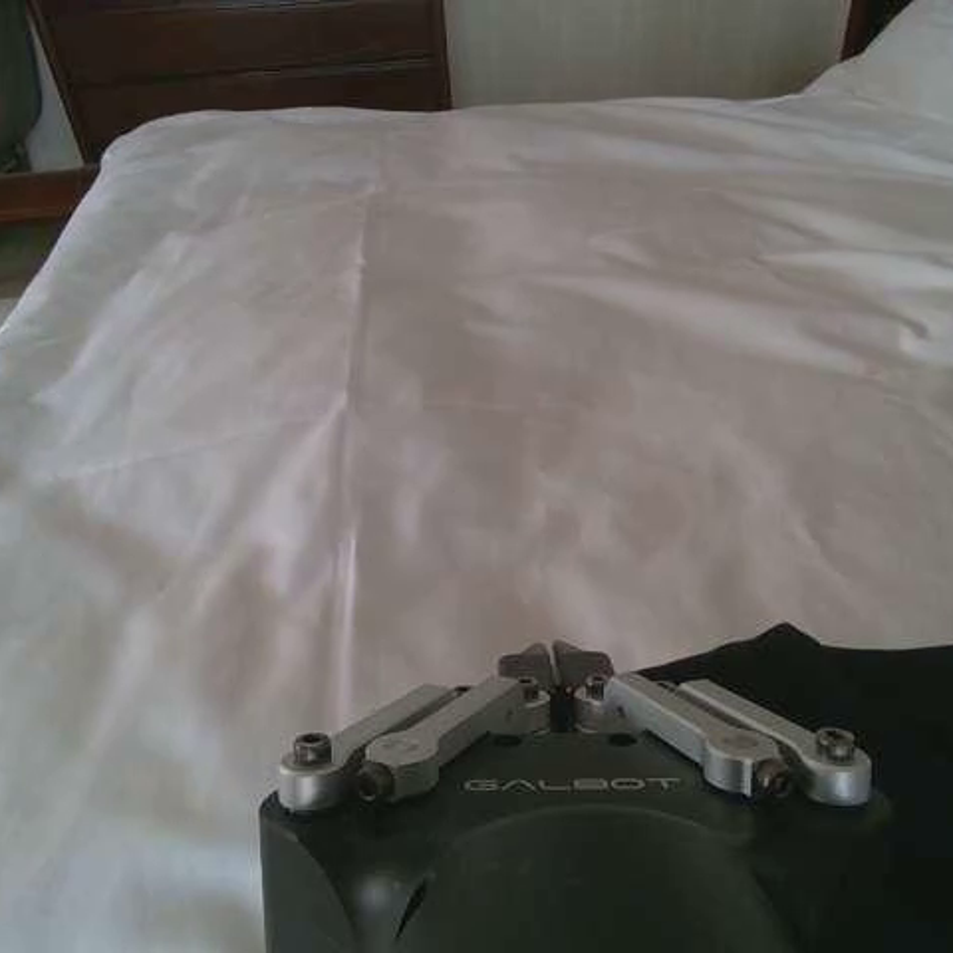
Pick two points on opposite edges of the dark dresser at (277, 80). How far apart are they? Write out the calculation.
Actual span ≈ 111.2 cm
Endpoints: (58, 80), (447, 80)
Apparent span = 447 - 58 = 389 px
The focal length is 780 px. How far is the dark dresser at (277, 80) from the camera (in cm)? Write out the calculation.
Distance = focal length × actual span / apparent span = 780 × 111.2 / 389 = 223.0 cm
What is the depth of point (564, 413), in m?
0.461
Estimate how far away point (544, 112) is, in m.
1.063
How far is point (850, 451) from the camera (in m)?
0.416
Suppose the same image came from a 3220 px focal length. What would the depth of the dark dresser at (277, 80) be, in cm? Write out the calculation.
Distance = focal length × actual span / apparent span = 3220 × 111.2 / 389 = 920.5 cm
